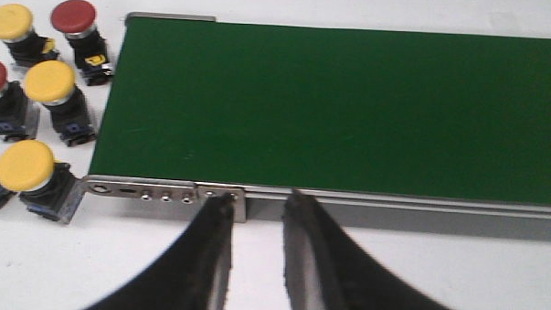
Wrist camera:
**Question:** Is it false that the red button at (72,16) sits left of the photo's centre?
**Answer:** no

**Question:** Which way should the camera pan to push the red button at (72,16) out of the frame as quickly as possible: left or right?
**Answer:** right

